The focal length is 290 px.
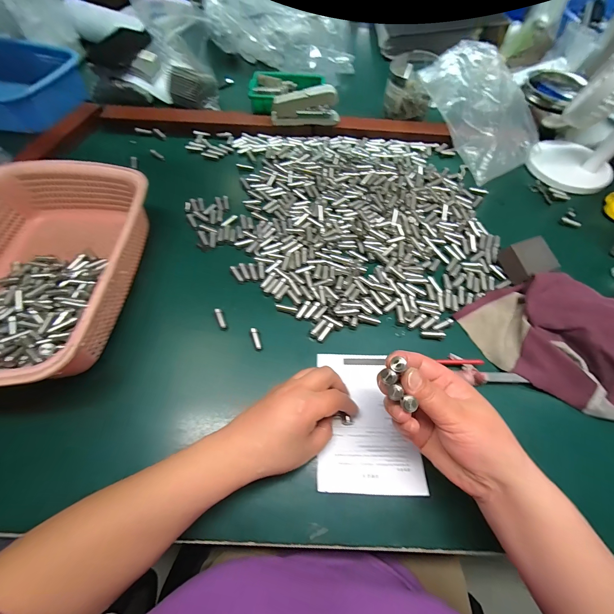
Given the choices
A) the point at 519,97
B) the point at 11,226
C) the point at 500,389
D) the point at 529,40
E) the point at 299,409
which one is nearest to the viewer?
the point at 299,409

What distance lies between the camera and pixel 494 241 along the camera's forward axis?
1.443 ft

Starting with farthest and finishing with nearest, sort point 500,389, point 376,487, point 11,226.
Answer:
point 11,226, point 500,389, point 376,487

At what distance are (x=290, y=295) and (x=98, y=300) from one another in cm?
21.0

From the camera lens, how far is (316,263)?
0.409m

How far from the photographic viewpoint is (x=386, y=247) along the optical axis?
427mm

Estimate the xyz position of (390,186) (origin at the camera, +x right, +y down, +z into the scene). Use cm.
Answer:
(14.0, -20.5, 48.8)

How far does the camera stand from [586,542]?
199 millimetres

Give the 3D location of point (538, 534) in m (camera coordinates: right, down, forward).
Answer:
(0.158, 0.156, 0.197)

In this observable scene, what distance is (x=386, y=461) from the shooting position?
0.291 m

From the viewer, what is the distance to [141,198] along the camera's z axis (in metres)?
0.375

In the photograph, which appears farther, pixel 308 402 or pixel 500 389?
pixel 500 389

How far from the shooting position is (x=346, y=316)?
0.364 metres

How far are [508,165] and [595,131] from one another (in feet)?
0.682

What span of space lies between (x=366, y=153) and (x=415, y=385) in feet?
1.582

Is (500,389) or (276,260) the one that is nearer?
(500,389)

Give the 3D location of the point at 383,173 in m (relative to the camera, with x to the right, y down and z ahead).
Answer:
(0.133, -0.231, 0.500)

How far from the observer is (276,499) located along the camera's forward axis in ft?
0.900

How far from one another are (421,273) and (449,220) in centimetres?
13.1

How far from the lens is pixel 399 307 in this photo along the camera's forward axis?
1.231 ft

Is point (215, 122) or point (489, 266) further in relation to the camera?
point (215, 122)

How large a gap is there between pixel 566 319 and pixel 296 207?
0.387 meters

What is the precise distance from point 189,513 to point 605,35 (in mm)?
996
